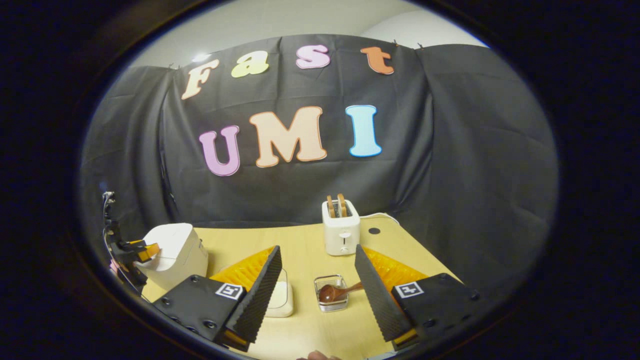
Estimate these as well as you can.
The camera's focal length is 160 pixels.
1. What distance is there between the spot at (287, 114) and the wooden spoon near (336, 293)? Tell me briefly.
approx 85.0 cm
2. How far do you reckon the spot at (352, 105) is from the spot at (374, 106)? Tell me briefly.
Around 13.0 cm.
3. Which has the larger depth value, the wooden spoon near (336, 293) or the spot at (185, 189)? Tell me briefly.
The spot at (185, 189), I'd say.
